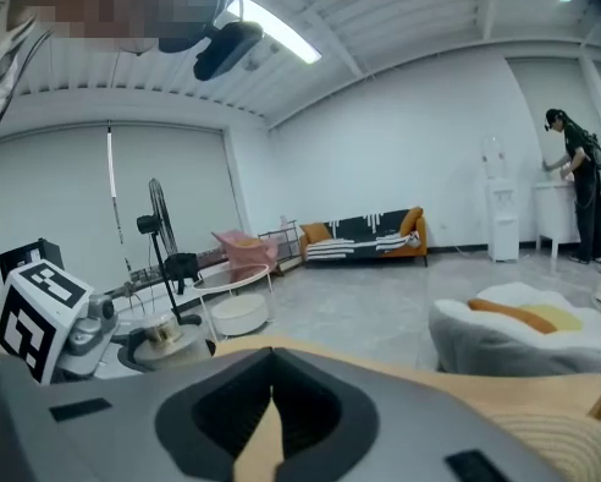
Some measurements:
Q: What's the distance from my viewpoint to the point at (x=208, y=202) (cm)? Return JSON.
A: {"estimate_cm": 253.1}
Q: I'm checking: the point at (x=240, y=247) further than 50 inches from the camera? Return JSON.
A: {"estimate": true}
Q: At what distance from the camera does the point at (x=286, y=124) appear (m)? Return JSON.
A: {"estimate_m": 3.297}
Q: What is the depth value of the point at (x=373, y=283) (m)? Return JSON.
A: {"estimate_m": 1.878}
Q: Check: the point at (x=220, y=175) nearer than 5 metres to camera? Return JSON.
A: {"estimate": true}
